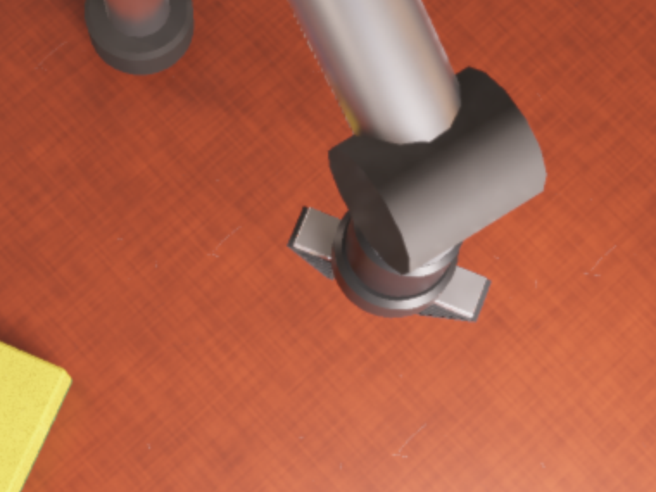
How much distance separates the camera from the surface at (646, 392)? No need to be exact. 894 mm
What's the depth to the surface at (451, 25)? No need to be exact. 957 mm
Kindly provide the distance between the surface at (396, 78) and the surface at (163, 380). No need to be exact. 450 mm
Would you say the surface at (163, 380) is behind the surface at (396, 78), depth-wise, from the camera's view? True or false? true
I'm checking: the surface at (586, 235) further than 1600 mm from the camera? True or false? false
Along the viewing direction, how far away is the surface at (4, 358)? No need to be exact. 827 mm
